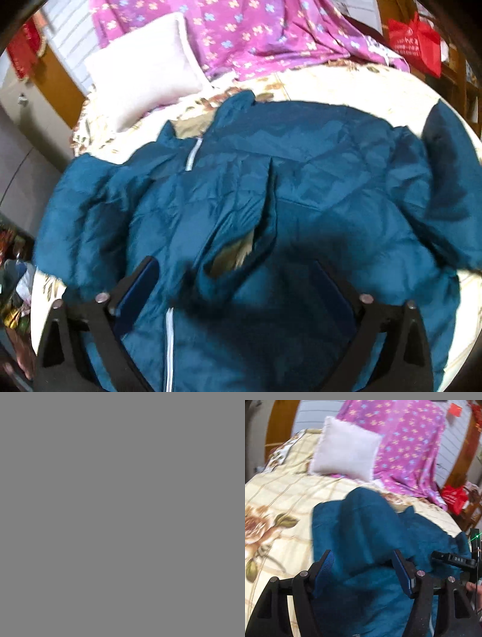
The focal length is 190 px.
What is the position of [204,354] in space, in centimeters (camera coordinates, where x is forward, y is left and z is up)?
(11.2, 2.2, -12.0)

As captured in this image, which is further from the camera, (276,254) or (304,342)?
(276,254)

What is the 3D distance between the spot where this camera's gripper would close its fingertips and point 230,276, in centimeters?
1.9

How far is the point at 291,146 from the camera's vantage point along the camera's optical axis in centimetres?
19.2

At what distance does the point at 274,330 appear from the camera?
0.359ft

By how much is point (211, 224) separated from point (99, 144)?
781mm

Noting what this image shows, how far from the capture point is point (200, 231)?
0.500 ft

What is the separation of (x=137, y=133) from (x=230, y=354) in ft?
1.819

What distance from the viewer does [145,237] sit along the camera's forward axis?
0.174 metres

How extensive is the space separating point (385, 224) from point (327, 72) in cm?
43.3

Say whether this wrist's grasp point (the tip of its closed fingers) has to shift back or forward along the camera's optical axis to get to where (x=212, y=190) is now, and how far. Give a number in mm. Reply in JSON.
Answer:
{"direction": "forward", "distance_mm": 44}

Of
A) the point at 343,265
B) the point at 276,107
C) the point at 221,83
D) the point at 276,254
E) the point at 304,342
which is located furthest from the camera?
the point at 221,83

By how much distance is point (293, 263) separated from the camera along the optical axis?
0.136m

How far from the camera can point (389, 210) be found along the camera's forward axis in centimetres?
11.5

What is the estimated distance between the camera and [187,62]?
477 millimetres

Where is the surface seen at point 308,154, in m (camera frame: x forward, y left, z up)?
(0.182, -0.082, 0.056)

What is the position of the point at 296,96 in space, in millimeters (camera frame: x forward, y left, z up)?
(295, -124, 209)

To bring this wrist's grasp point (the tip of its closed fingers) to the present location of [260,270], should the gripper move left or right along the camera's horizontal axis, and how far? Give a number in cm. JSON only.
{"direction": "right", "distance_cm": 2.1}

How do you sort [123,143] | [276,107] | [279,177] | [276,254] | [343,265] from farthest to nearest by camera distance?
[123,143], [276,107], [279,177], [276,254], [343,265]

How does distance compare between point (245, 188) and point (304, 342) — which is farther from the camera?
point (245, 188)

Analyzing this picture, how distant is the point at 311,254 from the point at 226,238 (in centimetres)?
7.1

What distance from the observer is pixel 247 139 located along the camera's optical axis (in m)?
0.217

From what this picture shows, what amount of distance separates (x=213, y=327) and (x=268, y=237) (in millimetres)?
89

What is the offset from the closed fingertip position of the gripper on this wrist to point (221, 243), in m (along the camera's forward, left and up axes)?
(0.017, 0.010, 0.006)

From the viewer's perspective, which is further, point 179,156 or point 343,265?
point 179,156

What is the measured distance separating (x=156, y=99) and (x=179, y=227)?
57.2 cm

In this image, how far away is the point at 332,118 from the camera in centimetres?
18.9
